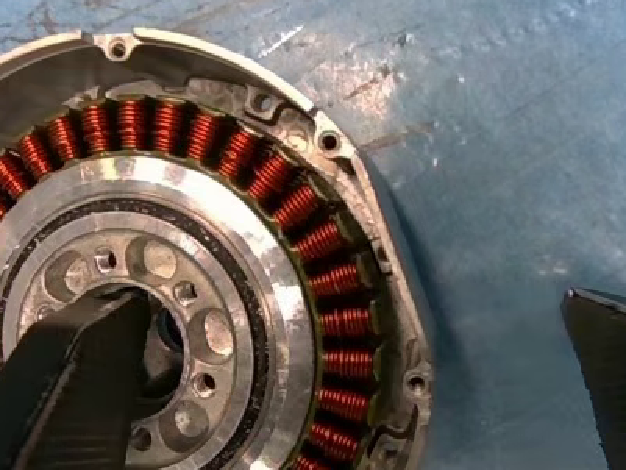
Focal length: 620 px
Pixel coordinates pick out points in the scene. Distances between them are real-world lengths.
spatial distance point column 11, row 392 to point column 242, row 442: 4 cm
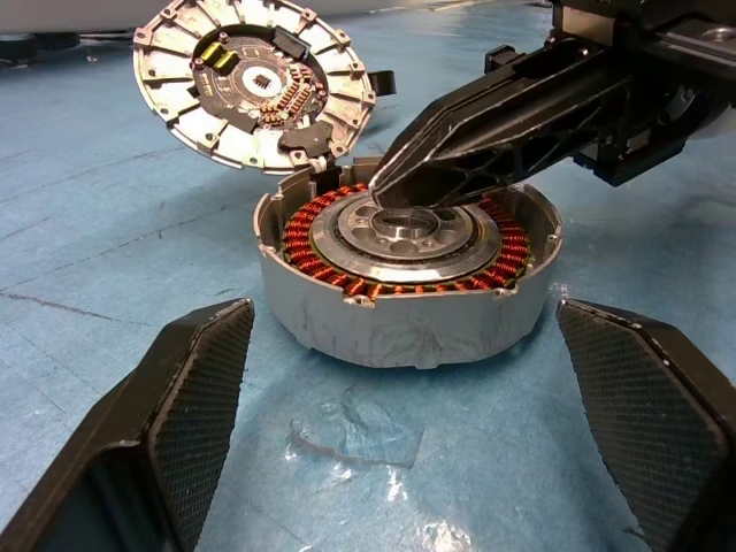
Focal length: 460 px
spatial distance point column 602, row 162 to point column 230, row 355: 13 cm
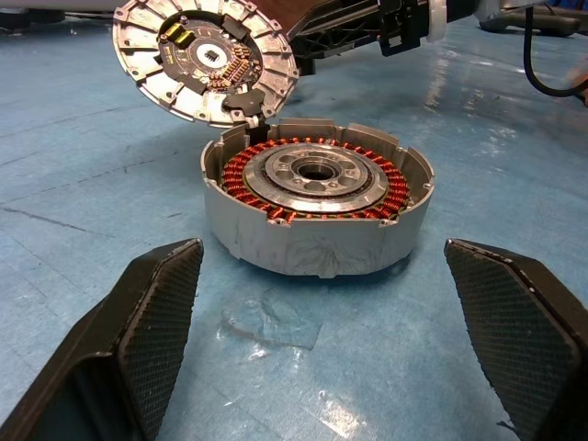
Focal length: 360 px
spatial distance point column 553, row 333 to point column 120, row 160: 21 cm
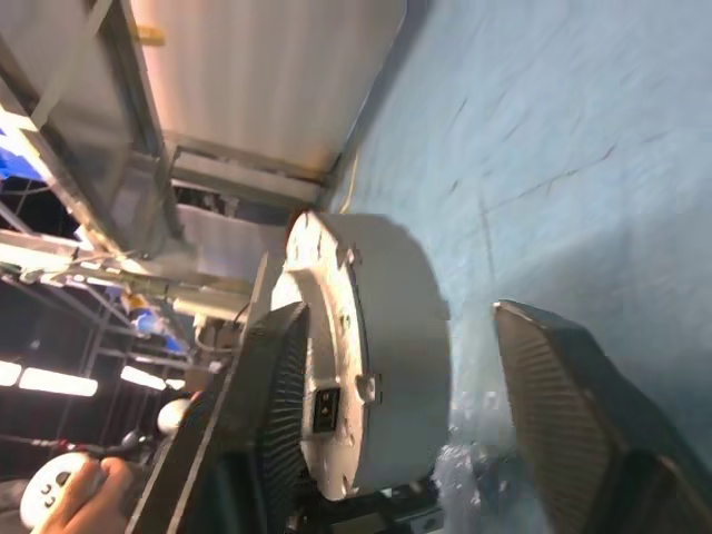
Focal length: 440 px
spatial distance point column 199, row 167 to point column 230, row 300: 31 cm
